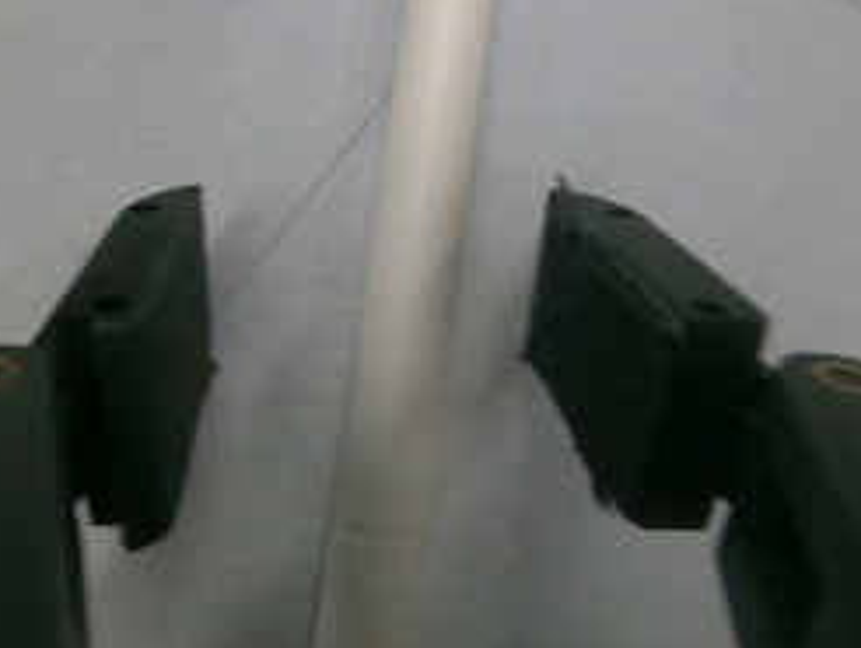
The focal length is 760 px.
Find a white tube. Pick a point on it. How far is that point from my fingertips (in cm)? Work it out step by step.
Where the fingertips would meet: at (355, 289), depth ≈ 10.8 cm
White tube: at (386, 460), depth ≈ 10.0 cm
Ahead = object depth - fingertip depth = 10.0 - 10.8 = -0.8 cm
Right of the fingertips ≈ 0.4 cm
Down from the fingertips ≈ 2.3 cm
Total distance = √(ahead² + right² + down²) = √((-0.8)² + 0.4² + 2.3²) = 2.5 cm
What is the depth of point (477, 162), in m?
0.11
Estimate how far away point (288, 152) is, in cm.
11.0
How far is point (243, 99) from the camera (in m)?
0.11
